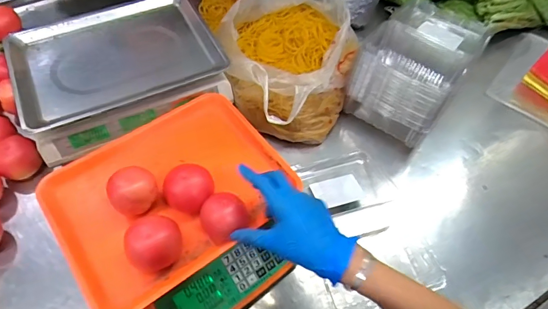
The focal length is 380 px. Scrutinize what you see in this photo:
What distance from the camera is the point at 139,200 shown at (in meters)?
0.47

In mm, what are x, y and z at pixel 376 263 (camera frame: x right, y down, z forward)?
(109, 116, 410)

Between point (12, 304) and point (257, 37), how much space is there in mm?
592

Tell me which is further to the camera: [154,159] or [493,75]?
[493,75]

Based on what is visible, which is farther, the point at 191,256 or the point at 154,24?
the point at 154,24

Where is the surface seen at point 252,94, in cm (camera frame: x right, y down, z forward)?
(-3.9, -10.7, 68.9)

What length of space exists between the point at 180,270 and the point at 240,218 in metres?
0.09

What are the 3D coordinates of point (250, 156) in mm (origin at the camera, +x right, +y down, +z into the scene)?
(-34, 2, 556)

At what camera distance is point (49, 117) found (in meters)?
0.60

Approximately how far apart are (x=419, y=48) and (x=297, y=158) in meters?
0.33

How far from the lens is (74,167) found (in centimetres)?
53.2

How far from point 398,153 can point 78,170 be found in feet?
1.74

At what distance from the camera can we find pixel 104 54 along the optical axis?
689 mm

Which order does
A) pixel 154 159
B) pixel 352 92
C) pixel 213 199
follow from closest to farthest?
1. pixel 213 199
2. pixel 154 159
3. pixel 352 92

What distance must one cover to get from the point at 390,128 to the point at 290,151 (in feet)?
0.60

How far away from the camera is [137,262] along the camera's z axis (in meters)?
0.44

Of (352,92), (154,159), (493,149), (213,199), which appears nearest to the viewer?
(213,199)

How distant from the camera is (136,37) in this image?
71.8cm

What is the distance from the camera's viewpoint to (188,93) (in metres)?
0.68

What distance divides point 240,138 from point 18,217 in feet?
1.28

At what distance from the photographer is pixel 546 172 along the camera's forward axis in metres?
0.72

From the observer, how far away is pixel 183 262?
0.47 meters

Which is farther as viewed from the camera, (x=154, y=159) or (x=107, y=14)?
(x=107, y=14)
